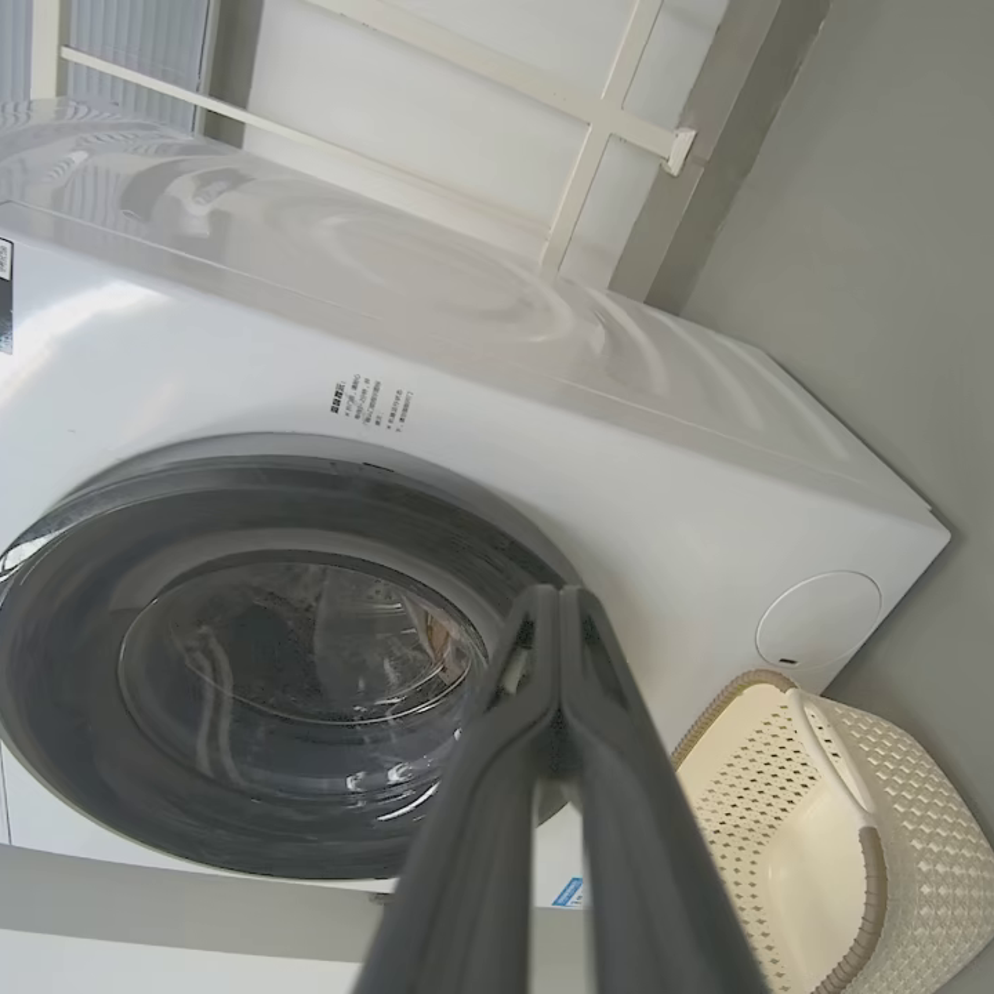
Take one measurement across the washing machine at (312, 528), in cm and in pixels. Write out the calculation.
Actual size: about 57.7 cm
Edges: (260, 876), (362, 197)
Apparent size = sqrt((362 - 260)^2 + (876 - 197)^2) = 687 px
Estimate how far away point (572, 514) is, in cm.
43.7
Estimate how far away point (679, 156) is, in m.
0.832
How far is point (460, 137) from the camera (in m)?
0.885
